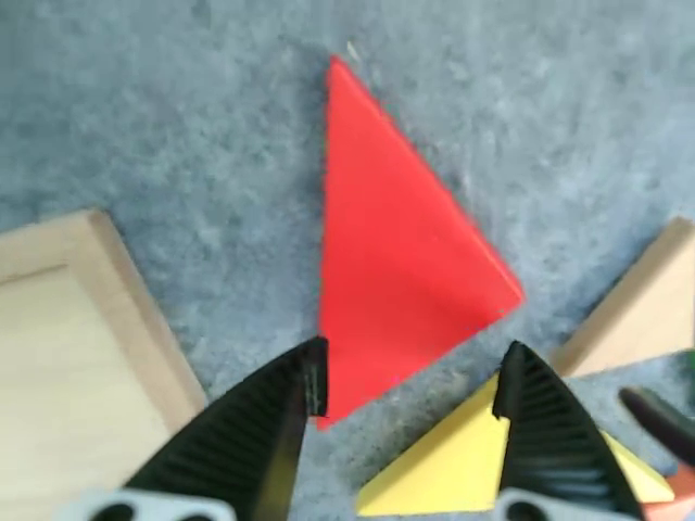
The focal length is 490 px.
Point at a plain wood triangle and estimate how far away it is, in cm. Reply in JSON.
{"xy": [643, 320], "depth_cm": 11.9}
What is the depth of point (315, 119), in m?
0.108
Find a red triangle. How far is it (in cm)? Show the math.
Position in the image: (414, 277)
Edge pixels: (324, 242), (491, 248)
Apparent size = √((491 − 324)² + (248 − 242)²) = 167 px
Actual size ≈ 3.9 cm
Depth = focal length × actual size / apparent size = 490 × 3.9 / 167 = 11.4 cm
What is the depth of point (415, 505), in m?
0.150
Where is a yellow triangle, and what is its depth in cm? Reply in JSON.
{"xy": [450, 472], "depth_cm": 14.3}
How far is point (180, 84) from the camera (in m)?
0.106
